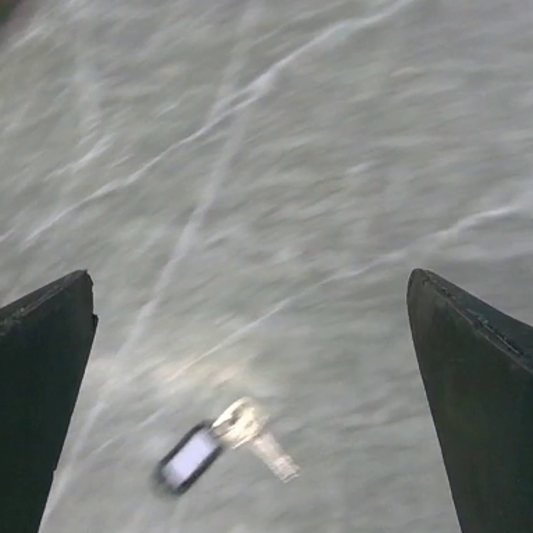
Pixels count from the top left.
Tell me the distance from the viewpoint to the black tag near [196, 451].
31.9 centimetres.
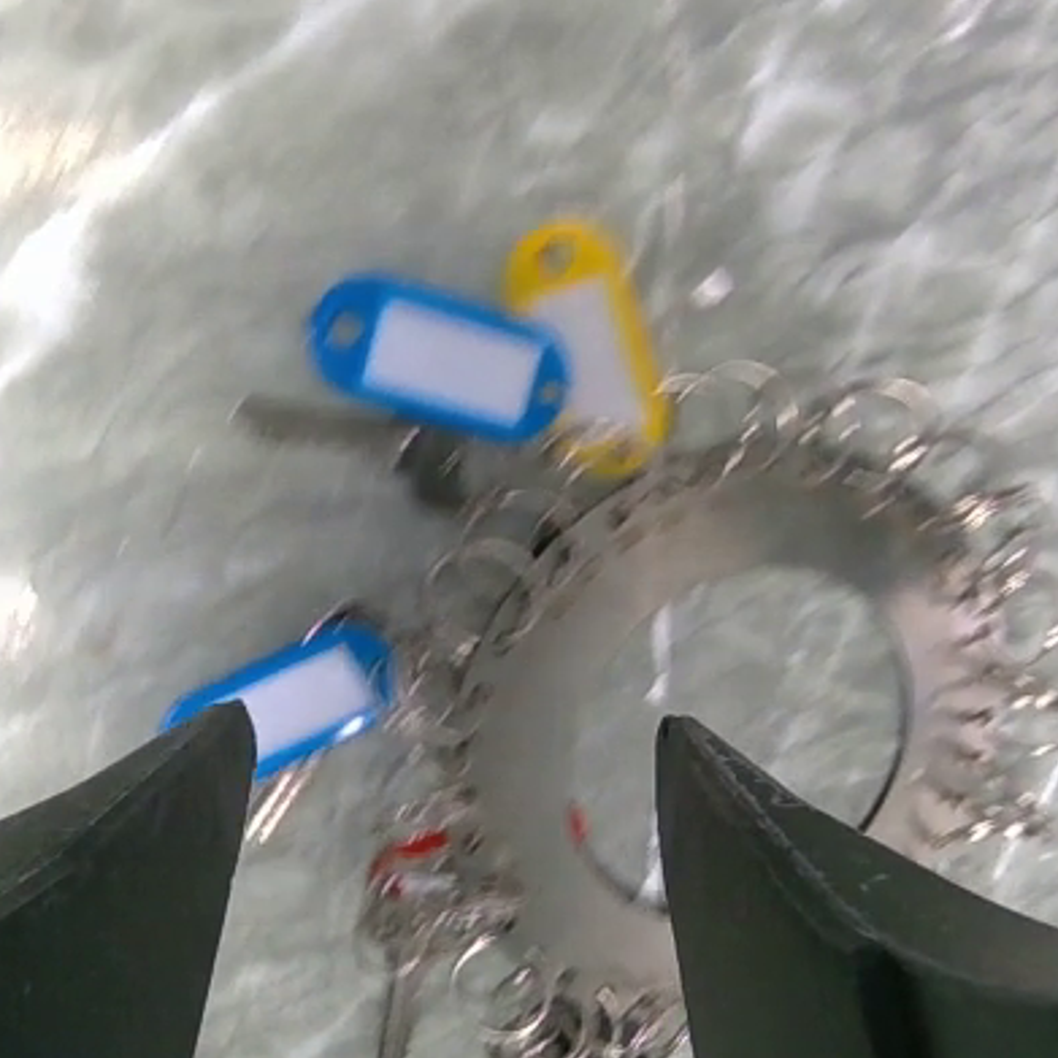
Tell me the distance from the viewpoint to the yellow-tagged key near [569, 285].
19.8 centimetres.
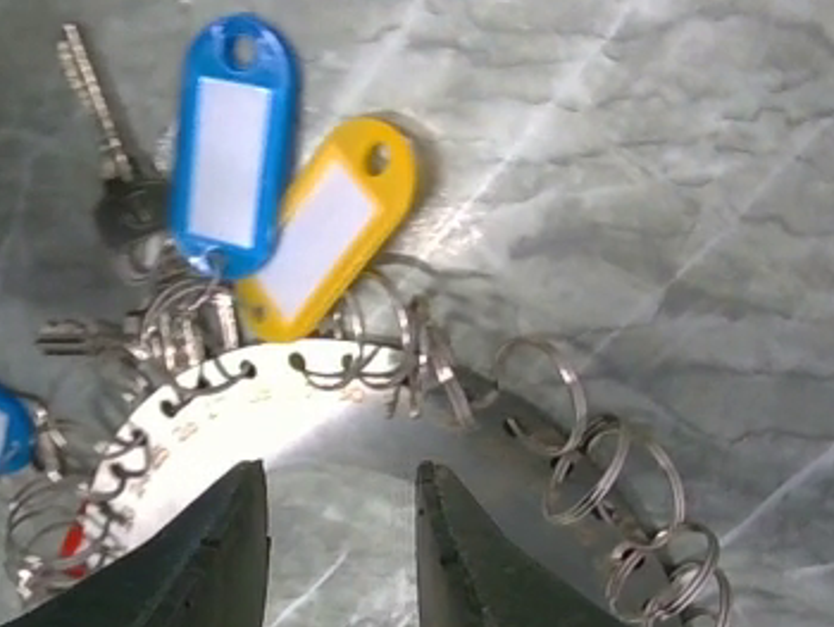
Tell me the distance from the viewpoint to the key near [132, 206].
19.2 centimetres.
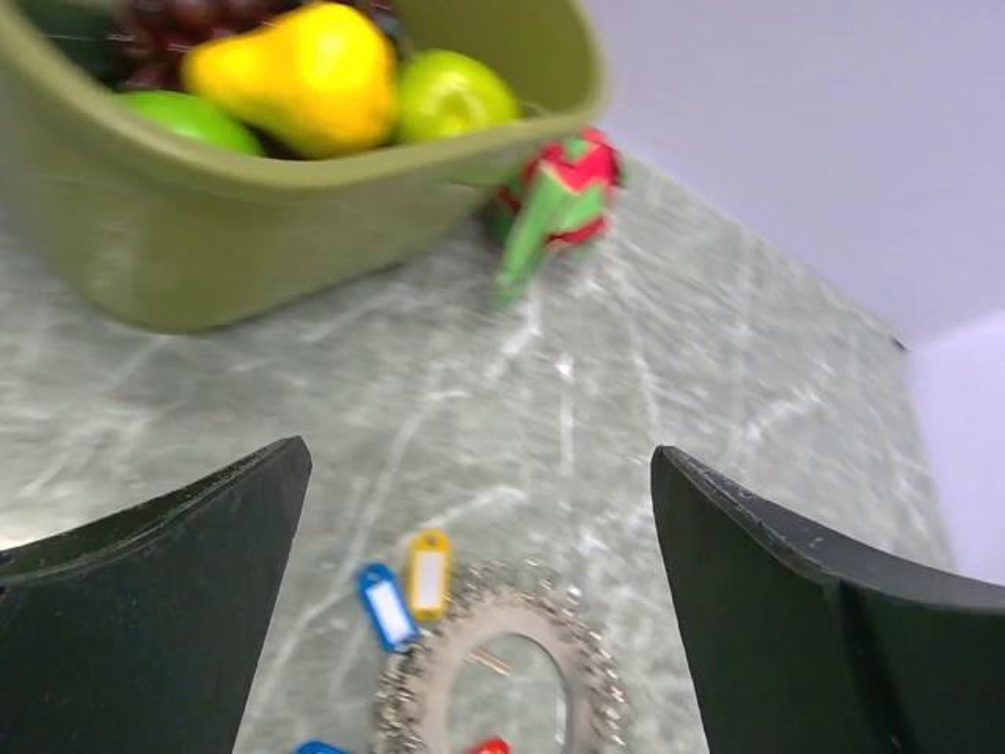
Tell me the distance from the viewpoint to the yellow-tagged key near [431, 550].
34.8 centimetres.
